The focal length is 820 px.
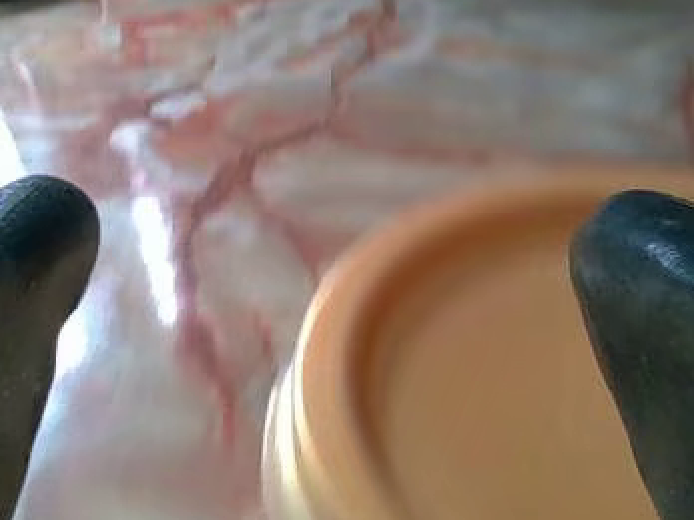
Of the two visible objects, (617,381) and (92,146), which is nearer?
(617,381)

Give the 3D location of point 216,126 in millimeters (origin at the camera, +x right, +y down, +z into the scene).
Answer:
(-57, -58, 344)

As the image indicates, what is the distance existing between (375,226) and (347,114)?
91mm

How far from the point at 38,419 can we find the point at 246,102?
0.954ft

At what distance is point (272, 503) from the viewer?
0.180 metres

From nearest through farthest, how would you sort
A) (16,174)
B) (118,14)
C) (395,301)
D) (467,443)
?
1. (467,443)
2. (395,301)
3. (16,174)
4. (118,14)

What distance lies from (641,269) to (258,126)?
0.270 meters

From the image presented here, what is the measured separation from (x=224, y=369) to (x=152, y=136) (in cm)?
15.5

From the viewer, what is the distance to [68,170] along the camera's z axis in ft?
1.034

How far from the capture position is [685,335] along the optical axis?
8.1 centimetres

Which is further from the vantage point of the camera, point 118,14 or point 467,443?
point 118,14

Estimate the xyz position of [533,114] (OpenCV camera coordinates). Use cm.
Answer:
(7.8, -6.2, 34.6)

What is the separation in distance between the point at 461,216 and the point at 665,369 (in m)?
0.168

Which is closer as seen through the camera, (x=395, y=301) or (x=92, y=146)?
(x=395, y=301)

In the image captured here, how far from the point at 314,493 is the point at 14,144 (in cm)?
23.7

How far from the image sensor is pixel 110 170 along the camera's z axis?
31.4 centimetres

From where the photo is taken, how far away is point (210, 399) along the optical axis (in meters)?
0.209

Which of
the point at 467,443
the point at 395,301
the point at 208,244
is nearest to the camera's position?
the point at 467,443

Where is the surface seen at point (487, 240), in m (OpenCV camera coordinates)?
(0.041, -0.006, 0.247)

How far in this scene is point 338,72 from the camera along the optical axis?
0.391 m

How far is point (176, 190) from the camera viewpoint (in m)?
0.299

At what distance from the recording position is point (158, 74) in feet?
1.302

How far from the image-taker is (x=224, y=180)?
0.306m
